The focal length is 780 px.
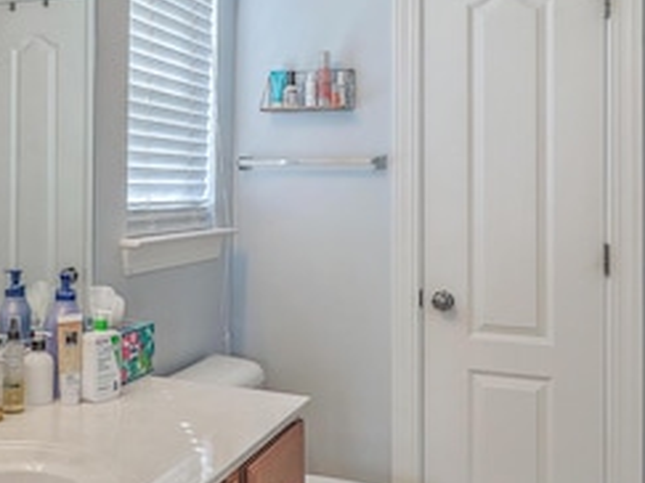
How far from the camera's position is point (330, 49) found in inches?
102

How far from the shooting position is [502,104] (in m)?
2.49

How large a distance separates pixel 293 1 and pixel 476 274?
106 cm

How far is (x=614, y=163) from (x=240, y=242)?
114 centimetres

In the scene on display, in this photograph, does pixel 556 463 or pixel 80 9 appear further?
pixel 556 463

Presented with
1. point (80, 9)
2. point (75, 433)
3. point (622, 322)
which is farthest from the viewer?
point (622, 322)

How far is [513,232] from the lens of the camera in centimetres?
251

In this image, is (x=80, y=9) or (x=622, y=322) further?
(x=622, y=322)

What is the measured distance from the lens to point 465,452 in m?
2.59

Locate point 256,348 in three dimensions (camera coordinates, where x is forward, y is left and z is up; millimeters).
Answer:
(2710, 241, -361)

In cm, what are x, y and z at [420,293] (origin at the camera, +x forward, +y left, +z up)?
(258, -28, -15)

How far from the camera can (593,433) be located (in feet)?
8.19

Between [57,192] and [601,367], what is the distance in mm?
1627

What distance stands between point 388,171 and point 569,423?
2.92 ft

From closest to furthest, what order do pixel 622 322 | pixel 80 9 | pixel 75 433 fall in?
pixel 75 433 → pixel 80 9 → pixel 622 322

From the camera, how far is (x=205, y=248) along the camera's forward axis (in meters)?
2.45

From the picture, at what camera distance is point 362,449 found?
265 cm

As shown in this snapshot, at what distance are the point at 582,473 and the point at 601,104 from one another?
3.46 feet

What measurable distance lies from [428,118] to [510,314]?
2.09 feet

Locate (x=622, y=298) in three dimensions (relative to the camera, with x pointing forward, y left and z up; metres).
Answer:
(2.44, -0.80, -0.15)

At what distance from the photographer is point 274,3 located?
2632mm

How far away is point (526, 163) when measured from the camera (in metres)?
2.50
